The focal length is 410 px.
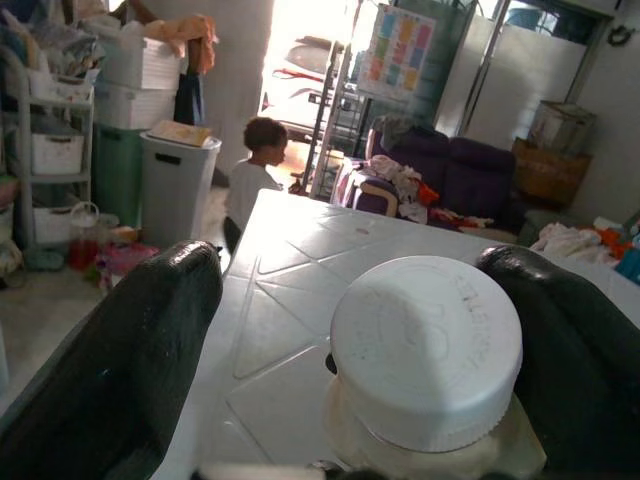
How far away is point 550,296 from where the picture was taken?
0.068 m

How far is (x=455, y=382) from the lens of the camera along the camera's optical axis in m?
0.064

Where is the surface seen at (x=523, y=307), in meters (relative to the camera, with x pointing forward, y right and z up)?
(0.072, 0.036, -0.012)

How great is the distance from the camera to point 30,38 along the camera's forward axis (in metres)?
1.330

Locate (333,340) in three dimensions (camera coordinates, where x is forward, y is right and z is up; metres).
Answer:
(0.075, 0.002, -0.019)

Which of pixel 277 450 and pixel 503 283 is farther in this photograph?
pixel 277 450

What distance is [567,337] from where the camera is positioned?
0.214ft

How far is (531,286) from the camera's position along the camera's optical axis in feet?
0.231

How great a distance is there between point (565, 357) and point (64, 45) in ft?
5.729

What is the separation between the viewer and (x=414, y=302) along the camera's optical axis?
0.073 m

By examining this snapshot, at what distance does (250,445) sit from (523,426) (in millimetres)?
194

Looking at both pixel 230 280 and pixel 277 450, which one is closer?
pixel 277 450

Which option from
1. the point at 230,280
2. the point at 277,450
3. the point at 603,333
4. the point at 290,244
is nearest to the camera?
the point at 603,333

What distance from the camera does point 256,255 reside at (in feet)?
1.639

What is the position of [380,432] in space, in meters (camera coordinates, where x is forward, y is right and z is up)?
(0.071, 0.010, -0.034)

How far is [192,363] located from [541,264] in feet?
0.224

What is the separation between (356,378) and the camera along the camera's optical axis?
0.224ft

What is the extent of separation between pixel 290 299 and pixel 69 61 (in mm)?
1453

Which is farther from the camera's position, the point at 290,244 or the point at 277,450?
the point at 290,244

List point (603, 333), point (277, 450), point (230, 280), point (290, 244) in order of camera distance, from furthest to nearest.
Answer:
point (290, 244), point (230, 280), point (277, 450), point (603, 333)

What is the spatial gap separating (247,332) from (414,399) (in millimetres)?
290

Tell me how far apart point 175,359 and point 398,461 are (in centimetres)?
4.6

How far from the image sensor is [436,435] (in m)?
0.066
